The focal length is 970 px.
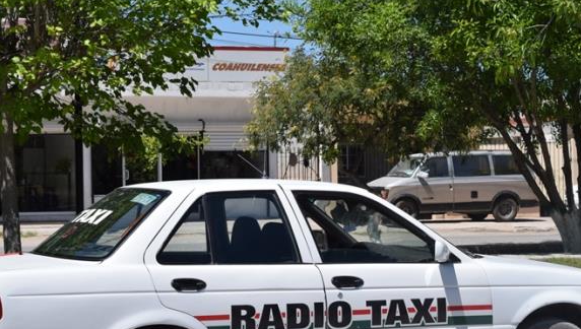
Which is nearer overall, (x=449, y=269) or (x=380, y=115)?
(x=449, y=269)

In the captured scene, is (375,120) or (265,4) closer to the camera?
(265,4)

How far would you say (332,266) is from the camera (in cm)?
632

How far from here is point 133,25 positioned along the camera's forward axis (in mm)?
10149

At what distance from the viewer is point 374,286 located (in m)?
6.31

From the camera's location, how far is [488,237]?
24.1 metres

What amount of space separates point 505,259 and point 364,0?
10.2 metres

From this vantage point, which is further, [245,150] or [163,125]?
[245,150]

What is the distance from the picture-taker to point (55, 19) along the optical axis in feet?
34.5

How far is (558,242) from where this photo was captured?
20.5 m

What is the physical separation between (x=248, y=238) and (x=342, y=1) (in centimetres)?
1123

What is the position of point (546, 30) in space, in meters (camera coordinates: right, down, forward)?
(3.46, -1.80, 13.15)

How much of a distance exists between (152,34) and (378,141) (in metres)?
11.1

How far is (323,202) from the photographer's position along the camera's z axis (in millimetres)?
6761

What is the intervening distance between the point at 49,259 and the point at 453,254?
8.90 feet

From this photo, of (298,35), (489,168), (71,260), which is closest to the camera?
(71,260)

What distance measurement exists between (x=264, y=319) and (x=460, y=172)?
2276 centimetres

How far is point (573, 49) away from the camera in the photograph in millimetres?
14606

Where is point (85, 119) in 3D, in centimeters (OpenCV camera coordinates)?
(-259, -57, 1218)

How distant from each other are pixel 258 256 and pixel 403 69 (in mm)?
10818

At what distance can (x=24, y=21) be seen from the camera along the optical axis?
11069 mm

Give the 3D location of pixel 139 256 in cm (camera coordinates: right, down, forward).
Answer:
(-92, 56, 588)

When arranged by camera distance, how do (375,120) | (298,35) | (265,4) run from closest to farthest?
(265,4)
(298,35)
(375,120)
